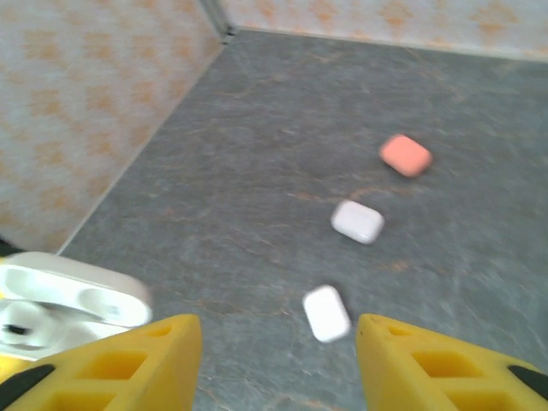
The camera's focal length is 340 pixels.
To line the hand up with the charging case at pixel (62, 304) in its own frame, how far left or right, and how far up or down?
8.6 cm to the left, 2.2 cm down
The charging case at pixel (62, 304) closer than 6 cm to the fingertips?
nope
